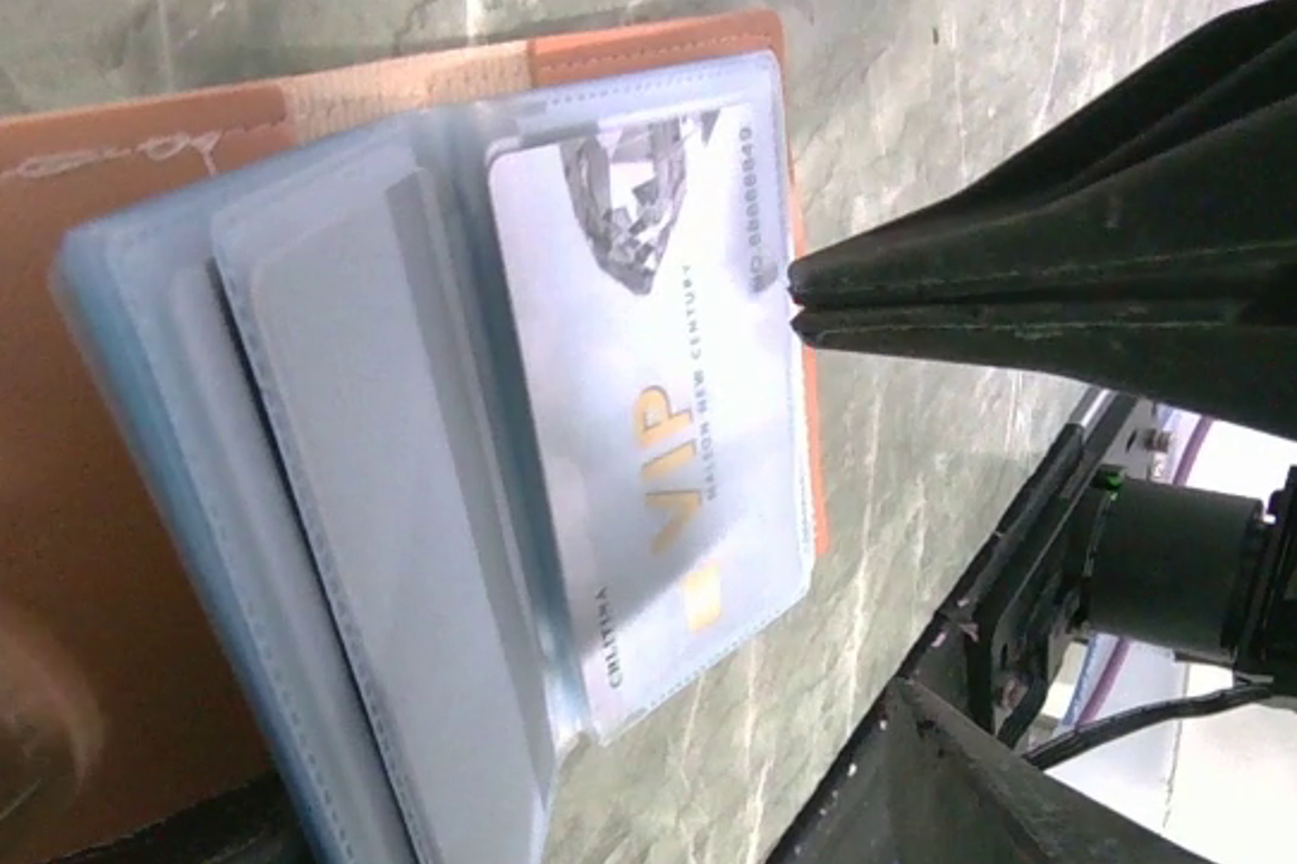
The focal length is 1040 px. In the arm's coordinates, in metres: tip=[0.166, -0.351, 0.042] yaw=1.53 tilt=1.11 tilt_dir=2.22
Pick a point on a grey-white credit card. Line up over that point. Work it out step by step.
Grey-white credit card: at (647, 199)
Spot straight below the gripper: (584, 674)
Error right in the image ≈ 0.010 m
Error up in the image ≈ 0.068 m
Image right, in the arm's axes = (cos(yaw), sin(yaw)) = (cos(1.53), sin(1.53)) = (0.041, 0.999)
Image up, in the arm's axes = (-sin(yaw), cos(yaw)) = (-0.999, 0.041)
Move = error right × image right + error up × image up = 0.010 × (0.041, 0.999) + 0.068 × (-0.999, 0.041) = (-0.068, 0.013) m
New position = tip + move = (0.166, -0.351) + (-0.068, 0.013) = (0.098, -0.338) m
Distance to move = √((-0.068)² + 0.013²) = 0.069 m
Lined up already (within 0.02 m)? 0.069 ≥ 0.02, so no
